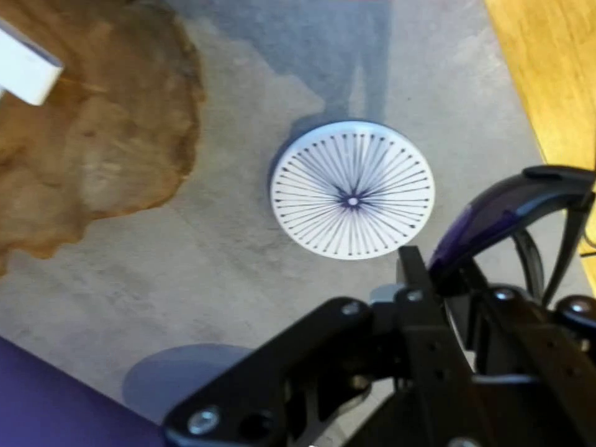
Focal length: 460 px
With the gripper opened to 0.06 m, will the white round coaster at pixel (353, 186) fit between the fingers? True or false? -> false
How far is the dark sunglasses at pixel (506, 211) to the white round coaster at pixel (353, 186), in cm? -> about 15.8 cm
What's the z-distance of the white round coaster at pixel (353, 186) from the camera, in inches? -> about 11.1 in
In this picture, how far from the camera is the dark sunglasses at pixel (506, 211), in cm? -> about 13.1 cm
